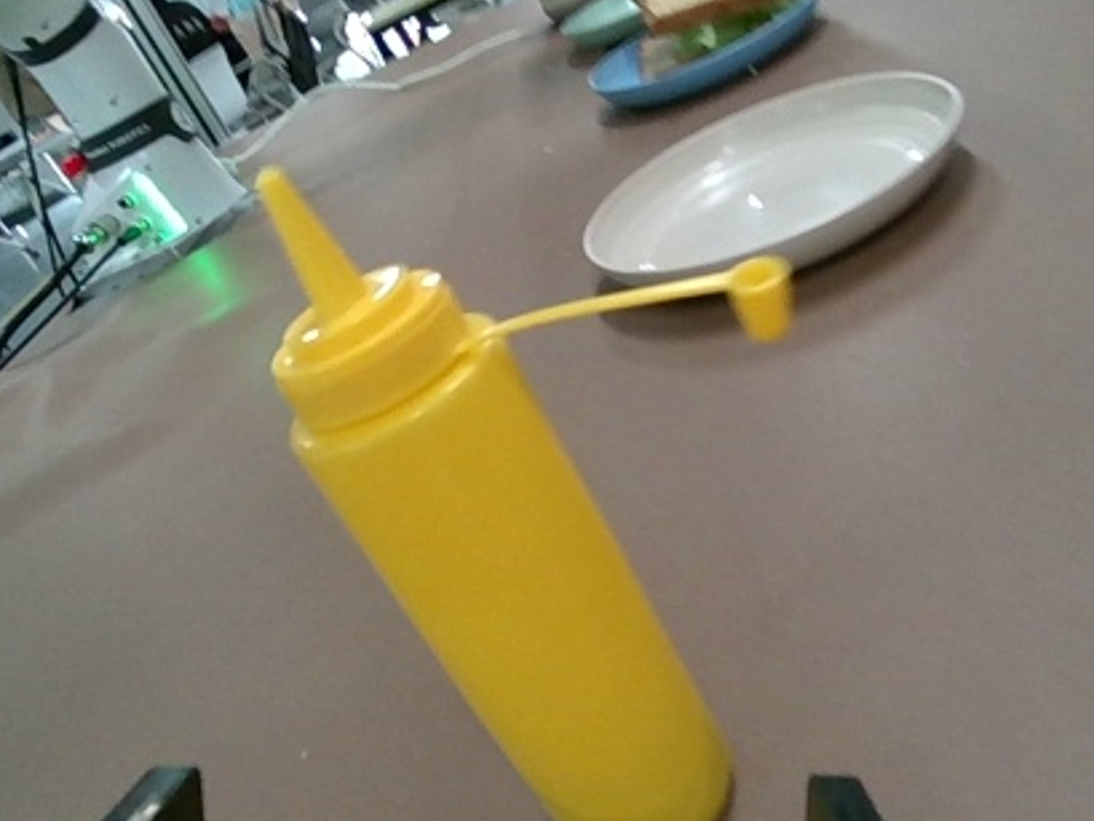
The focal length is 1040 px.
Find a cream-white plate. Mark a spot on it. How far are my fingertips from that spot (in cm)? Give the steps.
Where the fingertips would meet: at (513, 795), depth ≈ 16.4 cm
Cream-white plate: at (817, 167), depth ≈ 54.6 cm
Forward = object depth − fingertip depth = 54.6 − 16.4 = 38.2 cm
Right of the fingertips ≈ 13.5 cm
Down from the fingertips ≈ -19.3 cm
Total distance = √(forward² + right² + down²) = √(38.2² + 13.5² + (-19.3)²) = 44.9 cm
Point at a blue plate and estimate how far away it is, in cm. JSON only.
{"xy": [619, 81], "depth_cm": 84.8}
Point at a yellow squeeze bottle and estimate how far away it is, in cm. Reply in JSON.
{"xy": [423, 439], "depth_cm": 19.0}
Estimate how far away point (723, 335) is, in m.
0.45
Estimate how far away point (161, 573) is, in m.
0.51
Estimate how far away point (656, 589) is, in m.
0.33
